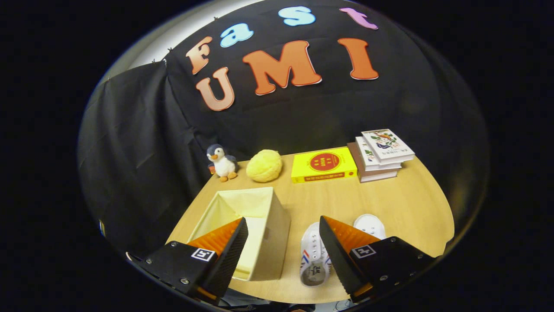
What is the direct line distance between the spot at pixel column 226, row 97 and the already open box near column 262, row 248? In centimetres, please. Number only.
89.0
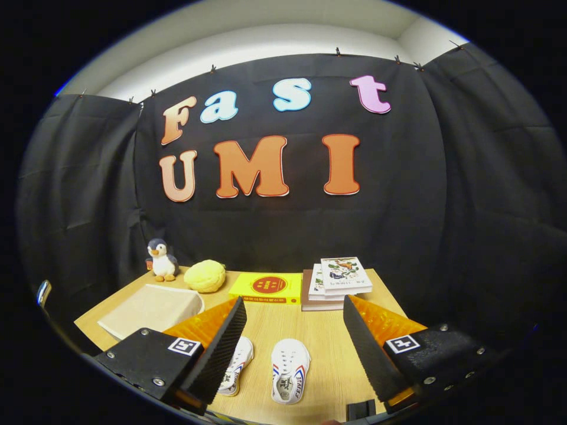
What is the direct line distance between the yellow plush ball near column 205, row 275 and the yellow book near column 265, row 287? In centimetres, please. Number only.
22.9
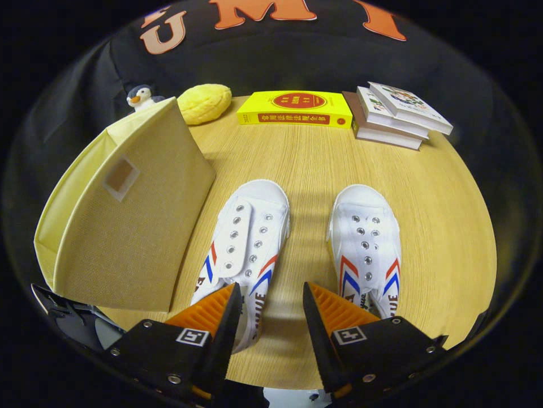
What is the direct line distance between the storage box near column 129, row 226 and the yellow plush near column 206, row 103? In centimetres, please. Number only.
39.6
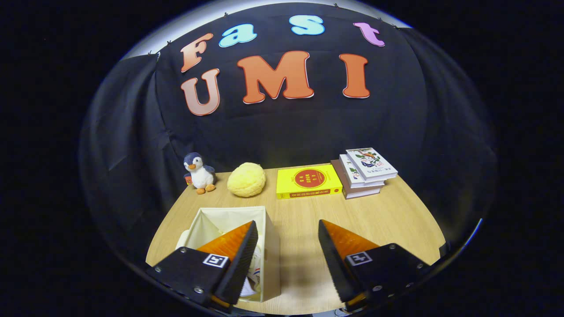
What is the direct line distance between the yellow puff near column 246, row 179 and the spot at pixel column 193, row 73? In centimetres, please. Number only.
81.3
